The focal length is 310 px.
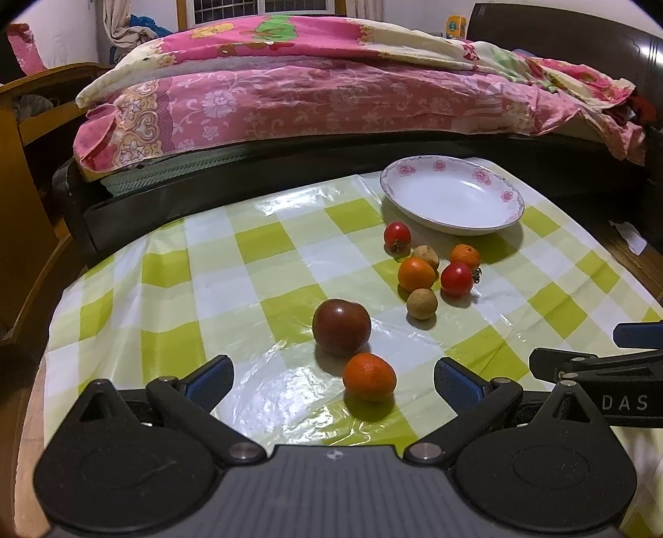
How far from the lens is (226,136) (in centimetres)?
34.2

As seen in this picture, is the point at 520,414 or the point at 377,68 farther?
the point at 377,68

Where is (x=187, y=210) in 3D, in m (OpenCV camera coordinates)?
(-0.196, -0.102, 0.370)

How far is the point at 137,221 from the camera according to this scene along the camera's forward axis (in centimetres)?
34.8

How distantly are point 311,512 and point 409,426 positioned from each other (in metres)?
0.161

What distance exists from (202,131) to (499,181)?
1.312ft

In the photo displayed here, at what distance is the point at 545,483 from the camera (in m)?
0.041

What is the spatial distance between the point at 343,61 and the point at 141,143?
0.984 ft

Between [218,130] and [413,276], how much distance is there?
29.5 cm

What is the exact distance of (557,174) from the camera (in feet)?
1.947

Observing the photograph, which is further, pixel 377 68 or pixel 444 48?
pixel 444 48

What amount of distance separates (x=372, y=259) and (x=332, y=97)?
23.3cm

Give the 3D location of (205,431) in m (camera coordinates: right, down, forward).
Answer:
(-0.032, 0.036, 0.066)

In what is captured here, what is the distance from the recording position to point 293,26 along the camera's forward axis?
0.369m

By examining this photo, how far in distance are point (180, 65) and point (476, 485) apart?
1.609ft

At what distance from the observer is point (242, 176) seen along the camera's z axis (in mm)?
374

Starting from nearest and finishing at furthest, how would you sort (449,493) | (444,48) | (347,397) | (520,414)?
(449,493) → (520,414) → (347,397) → (444,48)

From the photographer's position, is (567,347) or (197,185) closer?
(567,347)

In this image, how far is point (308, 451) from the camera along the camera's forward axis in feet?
0.199

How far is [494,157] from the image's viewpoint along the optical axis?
49.2 cm

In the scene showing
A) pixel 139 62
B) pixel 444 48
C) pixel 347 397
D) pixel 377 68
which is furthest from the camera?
pixel 444 48

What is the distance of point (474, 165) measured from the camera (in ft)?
1.285

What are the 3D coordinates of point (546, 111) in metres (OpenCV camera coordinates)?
(0.455, -0.374, 0.461)
